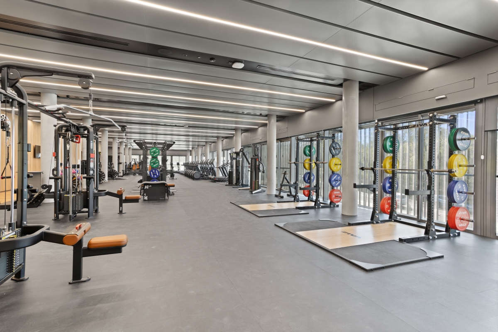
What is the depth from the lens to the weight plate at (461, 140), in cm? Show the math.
Edges: (462, 127), (462, 150)
Actual span parallel to the image plane ≈ 38.5 cm
Apparent span = 150 − 127 = 23 px
Focal length ≈ 250 px
Distance from the camera = focal length × actual span / apparent span = 250 × 38.5 / 23 = 418.5 cm
